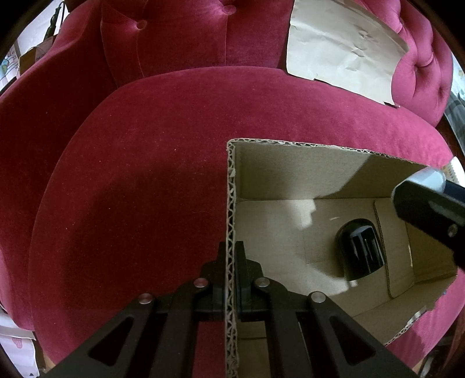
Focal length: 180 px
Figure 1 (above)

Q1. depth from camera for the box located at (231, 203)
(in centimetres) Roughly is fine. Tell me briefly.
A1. Approximately 7 cm.

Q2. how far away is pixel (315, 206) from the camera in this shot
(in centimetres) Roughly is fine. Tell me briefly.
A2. Depth: 14 cm.

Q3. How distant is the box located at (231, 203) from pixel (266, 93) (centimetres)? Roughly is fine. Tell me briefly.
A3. Looks like 22 cm.

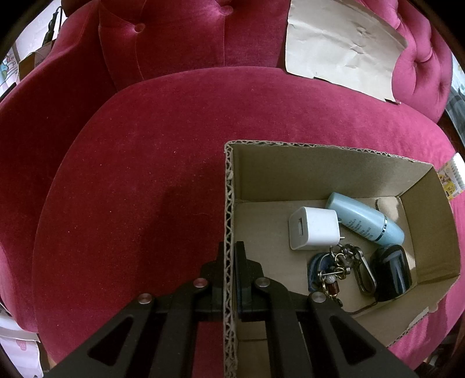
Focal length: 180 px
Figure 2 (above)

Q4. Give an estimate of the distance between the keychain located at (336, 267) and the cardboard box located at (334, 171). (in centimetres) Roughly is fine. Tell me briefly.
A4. Approximately 7 cm.

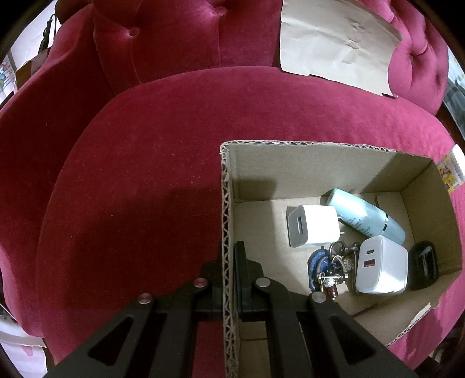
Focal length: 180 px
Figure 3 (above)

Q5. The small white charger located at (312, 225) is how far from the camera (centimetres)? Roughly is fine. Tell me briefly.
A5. 10 cm, roughly.

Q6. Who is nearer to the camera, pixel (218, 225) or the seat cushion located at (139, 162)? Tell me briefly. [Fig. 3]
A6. The closer one is pixel (218, 225).

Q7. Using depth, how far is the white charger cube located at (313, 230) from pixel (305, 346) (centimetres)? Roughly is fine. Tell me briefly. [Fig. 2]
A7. I get 8 cm.

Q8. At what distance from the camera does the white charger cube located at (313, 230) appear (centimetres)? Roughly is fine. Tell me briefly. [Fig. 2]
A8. That's 10 cm.

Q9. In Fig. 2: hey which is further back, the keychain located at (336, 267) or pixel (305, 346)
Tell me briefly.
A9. My answer is the keychain located at (336, 267).

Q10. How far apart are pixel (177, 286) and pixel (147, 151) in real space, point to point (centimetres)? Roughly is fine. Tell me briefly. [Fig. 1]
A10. I get 14 cm.

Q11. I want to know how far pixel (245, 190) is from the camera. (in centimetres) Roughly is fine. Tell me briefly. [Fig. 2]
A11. Its depth is about 13 cm.

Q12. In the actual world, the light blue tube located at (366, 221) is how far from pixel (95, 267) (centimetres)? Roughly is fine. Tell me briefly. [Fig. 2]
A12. Around 24 cm.

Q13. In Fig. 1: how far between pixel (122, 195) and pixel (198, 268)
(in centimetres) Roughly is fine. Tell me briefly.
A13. Approximately 10 cm.

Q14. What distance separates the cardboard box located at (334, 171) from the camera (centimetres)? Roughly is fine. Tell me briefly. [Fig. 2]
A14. Close to 11 cm.

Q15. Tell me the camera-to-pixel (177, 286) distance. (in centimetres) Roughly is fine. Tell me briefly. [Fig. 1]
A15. Depth: 12 cm.

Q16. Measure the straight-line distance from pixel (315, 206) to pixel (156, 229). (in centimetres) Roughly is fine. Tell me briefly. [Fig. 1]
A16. I get 14 cm.

